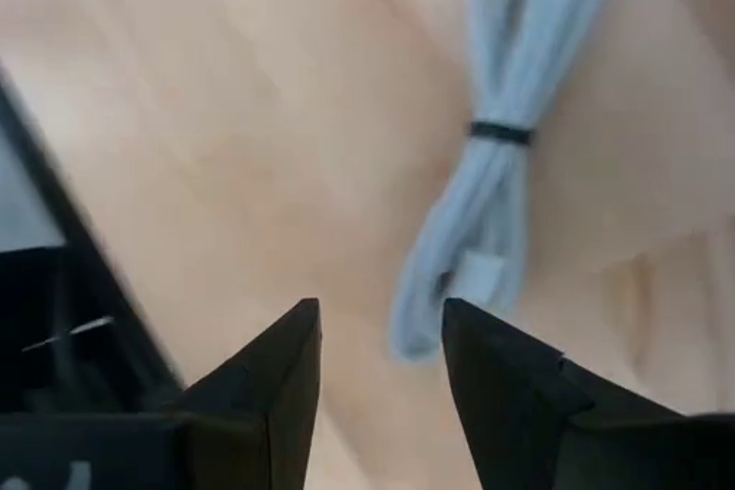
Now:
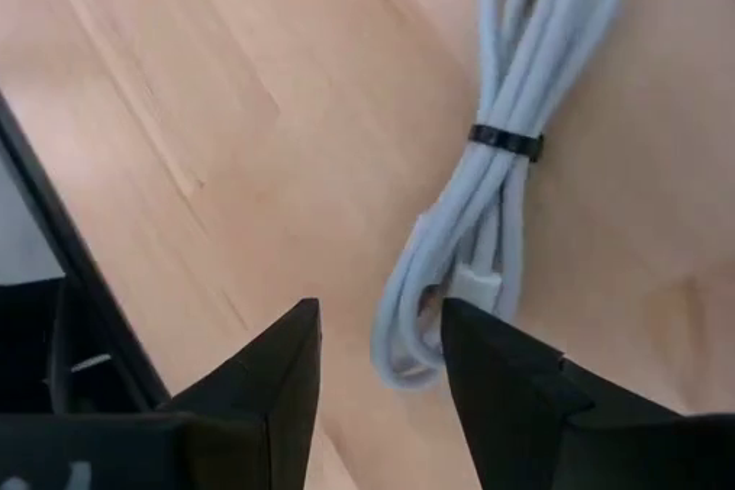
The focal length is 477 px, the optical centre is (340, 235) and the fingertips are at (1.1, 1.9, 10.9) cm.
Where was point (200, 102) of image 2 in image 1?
[201, 81]
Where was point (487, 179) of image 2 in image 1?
[491, 171]
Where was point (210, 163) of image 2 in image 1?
[209, 138]
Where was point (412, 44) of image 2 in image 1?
[407, 38]
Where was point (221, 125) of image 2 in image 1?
[221, 104]
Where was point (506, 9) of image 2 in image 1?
[493, 8]
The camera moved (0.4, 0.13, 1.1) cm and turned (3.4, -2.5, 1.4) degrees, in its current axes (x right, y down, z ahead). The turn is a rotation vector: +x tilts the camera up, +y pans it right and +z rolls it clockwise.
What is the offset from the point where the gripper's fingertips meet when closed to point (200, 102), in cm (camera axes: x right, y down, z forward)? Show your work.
In image 1: (201, 81)
Lens distortion: small
Corrected for the turn = (201, 81) rotated by (-3.4, 2.5, -1.4) degrees = (222, 116)
Parallax in x = 222 - 200 = 22 px
Pixels from centre = 222 - 340 = -118 px
Depth = (focal length * move right - pixels from centre * move ahead) / parallax = (477 * 0.4 - (-118) * 1.1) / 22 = (190.8 - (-129.8)) / 22 = 320.6 / 22 = 14.6 cm
Right of the camera = (x - centre x) * depth / focal length = (200 - 340) * 14.6 / 477 = -4.3 cm
Down from the camera = (y - centre y) * depth / focal length = (102 - 235) * 14.6 / 477 = -4.1 cm
From the fingertips = (right, down, depth) - fingertips = (-4.3, -4.1, 14.6) - (1.1, 1.9, 10.9) = (-5.4, -6.0, 3.7) cm
Between the fingers? no
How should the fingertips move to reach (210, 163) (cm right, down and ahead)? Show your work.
In image 1: (209, 138)
Lens distortion: small
Corrected for the turn = (209, 138) rotated by (-3.4, 2.5, -1.4) degrees = (230, 171)
Parallax in x = 230 - 210 = 20 px
Pixels from centre = 230 - 340 = -110 px
Depth = (focal length * move right - pixels from centre * move ahead) / parallax = (477 * 0.4 - (-110) * 1.1) / 20 = (190.8 - (-121)) / 20 = 311.8 / 20 = 15.6 cm
Right of the camera = (x - centre x) * depth / focal length = (210 - 340) * 15.6 / 477 = -4.3 cm
Down from the camera = (y - centre y) * depth / focal length = (163 - 235) * 15.6 / 477 = -2.4 cm
From the fingertips = (right, down, depth) - fingertips = (-4.3, -2.4, 15.6) - (1.1, 1.9, 10.9) = (-5.4, -4.3, 4.7) cm
Between the fingers? no
